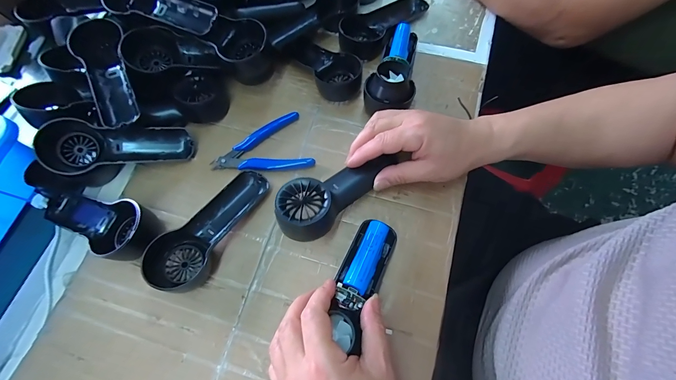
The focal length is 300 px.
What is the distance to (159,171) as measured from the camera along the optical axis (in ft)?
1.216

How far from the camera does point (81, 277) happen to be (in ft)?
1.072

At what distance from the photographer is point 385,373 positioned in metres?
0.228

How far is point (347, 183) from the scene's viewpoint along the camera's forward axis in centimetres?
31.9

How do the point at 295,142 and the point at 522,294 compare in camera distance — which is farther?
the point at 295,142

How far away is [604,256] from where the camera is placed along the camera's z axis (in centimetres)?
25.2

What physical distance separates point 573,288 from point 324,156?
0.906 ft

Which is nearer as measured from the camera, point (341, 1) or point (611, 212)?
point (341, 1)

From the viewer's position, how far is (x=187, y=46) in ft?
1.243

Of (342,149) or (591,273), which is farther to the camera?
(342,149)

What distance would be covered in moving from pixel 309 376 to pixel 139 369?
0.630ft

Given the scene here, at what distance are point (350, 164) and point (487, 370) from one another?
0.255m

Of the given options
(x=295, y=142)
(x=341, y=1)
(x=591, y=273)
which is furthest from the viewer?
(x=341, y=1)

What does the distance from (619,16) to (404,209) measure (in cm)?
37.1

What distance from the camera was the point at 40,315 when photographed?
0.318 m

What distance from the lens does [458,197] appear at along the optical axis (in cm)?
34.6

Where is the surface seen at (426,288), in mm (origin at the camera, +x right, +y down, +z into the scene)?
(92, 103, 311)

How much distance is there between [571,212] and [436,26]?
39.18 inches

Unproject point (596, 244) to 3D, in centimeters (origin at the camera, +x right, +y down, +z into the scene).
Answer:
(24.1, 5.1, 27.8)

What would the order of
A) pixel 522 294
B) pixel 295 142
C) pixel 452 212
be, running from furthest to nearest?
pixel 295 142, pixel 452 212, pixel 522 294

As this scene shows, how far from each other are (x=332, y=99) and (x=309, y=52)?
0.082 meters

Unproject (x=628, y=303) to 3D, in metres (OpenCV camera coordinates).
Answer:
(0.227, 0.088, 0.233)

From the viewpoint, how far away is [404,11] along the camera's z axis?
44.5 cm
